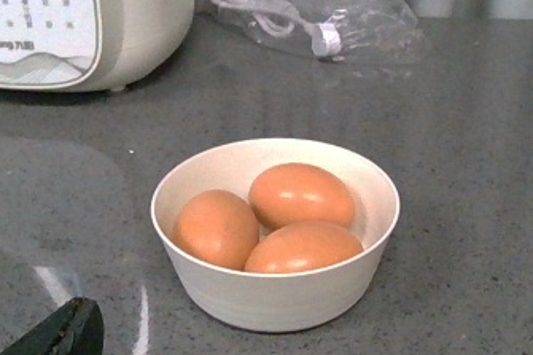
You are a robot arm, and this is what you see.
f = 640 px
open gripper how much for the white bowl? 10.7 centimetres
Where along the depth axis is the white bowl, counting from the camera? 26.9 centimetres
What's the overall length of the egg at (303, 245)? 4.8 centimetres
